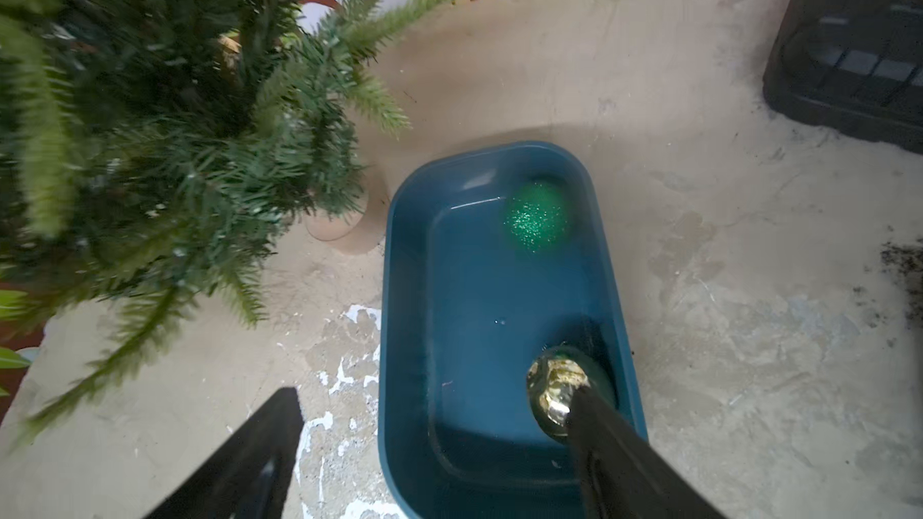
The small gold ball at x=554, y=387 is positioned to the gripper's right.
The side offset from the fingertips to the green glitter ball at x=536, y=217 works out to 8.2 cm to the right.
Measured from the camera, the small gold ball at x=554, y=387 is 22.4 cm away.
The axial distance from the jaws to the green glitter ball at x=536, y=217 is 18.3 cm.
